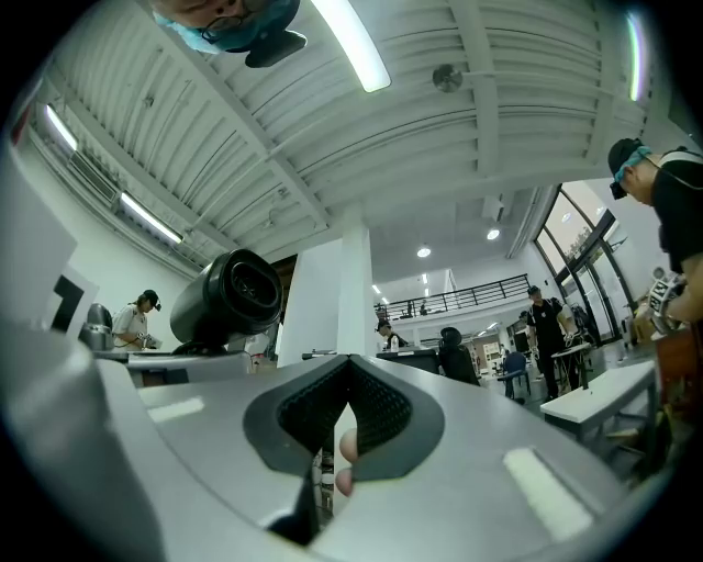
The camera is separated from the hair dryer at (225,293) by 10.8 cm.
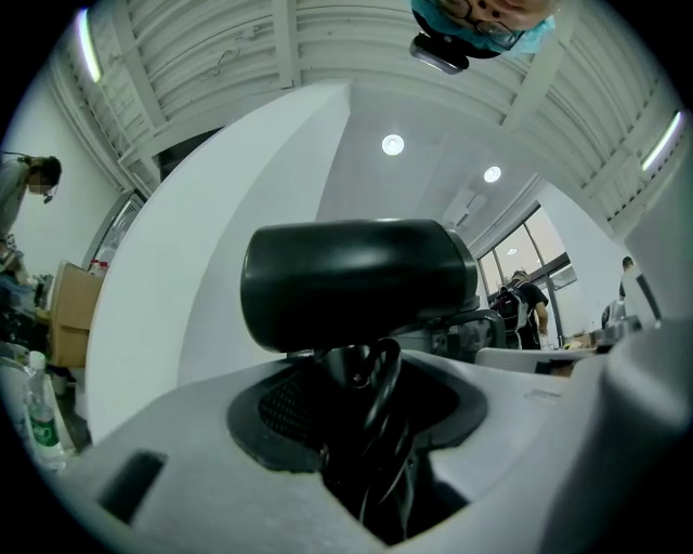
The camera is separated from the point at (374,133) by 358.4 cm.
